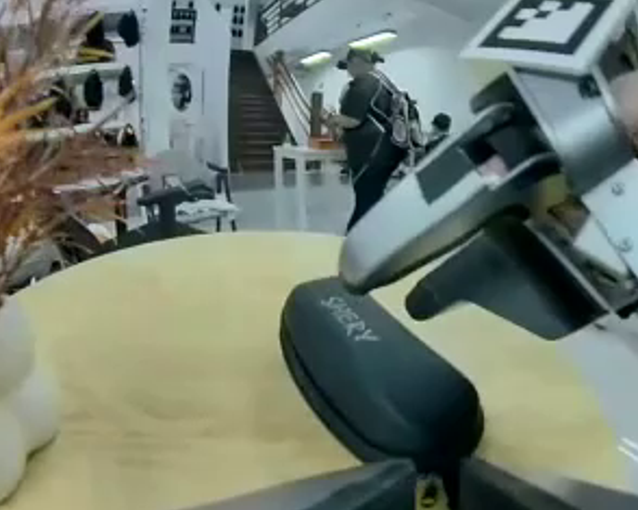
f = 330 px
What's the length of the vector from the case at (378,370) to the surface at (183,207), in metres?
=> 1.908 metres
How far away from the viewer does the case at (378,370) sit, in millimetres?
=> 146 millimetres
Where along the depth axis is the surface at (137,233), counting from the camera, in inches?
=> 58.3 inches
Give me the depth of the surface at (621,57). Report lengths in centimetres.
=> 9.8 centimetres
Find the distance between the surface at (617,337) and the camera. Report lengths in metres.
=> 1.306 metres
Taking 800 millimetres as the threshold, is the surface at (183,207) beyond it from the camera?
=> Yes
